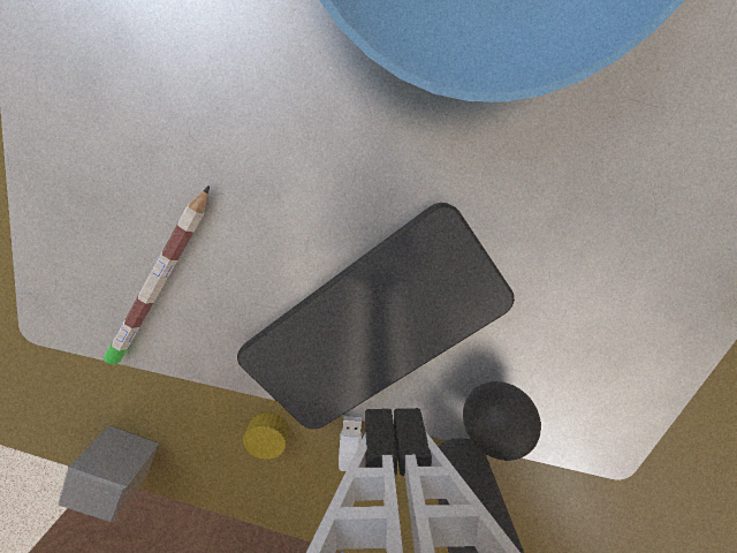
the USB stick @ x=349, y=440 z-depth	22 cm.
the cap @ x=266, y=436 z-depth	21 cm.
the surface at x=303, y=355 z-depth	19 cm.
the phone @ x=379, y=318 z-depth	19 cm.
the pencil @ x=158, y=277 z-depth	18 cm.
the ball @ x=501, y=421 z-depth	17 cm.
